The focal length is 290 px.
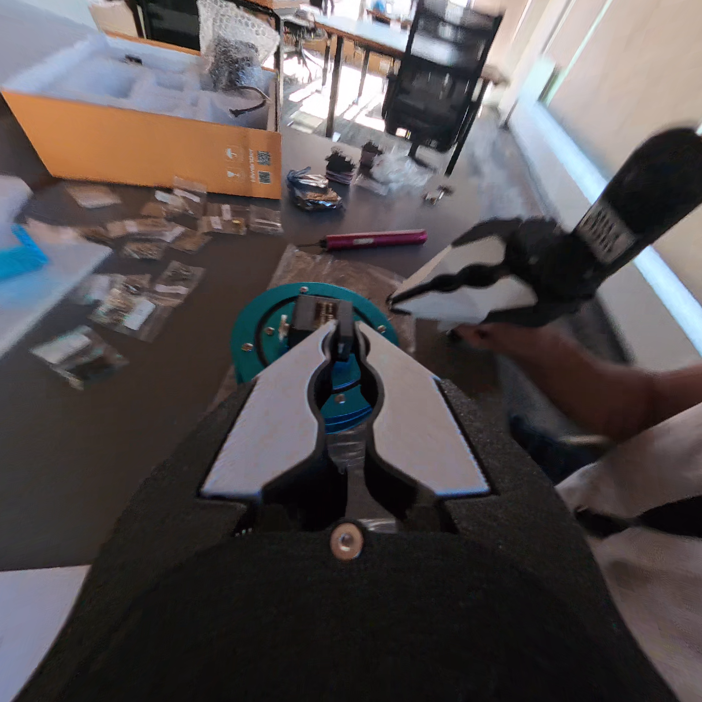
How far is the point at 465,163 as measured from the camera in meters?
2.978

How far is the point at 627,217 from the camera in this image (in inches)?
7.31

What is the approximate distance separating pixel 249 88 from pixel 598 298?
220.2 centimetres

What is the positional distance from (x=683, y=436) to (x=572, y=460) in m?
0.193

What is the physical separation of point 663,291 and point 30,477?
2243 millimetres

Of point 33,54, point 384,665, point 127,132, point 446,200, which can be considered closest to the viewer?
point 384,665

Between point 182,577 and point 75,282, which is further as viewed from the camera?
point 75,282

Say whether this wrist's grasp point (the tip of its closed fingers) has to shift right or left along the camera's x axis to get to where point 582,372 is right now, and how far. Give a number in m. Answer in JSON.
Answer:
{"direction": "right", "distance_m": 0.241}

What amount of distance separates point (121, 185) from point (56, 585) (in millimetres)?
442

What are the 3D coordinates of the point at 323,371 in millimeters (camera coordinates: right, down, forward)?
(-9, 7, 100)

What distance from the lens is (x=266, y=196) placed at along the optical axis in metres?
0.437

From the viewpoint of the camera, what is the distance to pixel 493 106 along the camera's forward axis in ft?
16.019

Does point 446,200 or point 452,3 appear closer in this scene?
point 446,200

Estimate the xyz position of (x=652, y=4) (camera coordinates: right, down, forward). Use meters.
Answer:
(2.227, -2.556, 2.173)

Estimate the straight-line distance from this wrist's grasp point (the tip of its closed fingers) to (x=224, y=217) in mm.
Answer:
337

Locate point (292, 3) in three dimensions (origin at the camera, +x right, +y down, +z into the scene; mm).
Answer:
(-385, -2285, 1934)

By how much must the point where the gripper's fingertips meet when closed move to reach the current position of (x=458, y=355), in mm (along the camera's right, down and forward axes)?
(122, 19, 181)

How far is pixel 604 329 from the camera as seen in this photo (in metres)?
1.717

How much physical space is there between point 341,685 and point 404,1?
6424 millimetres

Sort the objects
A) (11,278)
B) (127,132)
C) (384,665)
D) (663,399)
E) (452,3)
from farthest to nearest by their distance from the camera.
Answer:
(452,3)
(127,132)
(663,399)
(11,278)
(384,665)

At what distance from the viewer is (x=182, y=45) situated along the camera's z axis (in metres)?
1.706

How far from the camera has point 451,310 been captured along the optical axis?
200mm

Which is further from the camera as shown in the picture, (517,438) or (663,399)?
(517,438)

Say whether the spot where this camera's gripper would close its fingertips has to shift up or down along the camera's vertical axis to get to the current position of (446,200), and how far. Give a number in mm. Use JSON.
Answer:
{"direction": "up", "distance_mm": 280}

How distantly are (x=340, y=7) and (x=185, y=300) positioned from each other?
6211 mm

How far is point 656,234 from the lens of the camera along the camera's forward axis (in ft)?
0.588

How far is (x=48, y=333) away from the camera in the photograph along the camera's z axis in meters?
0.252
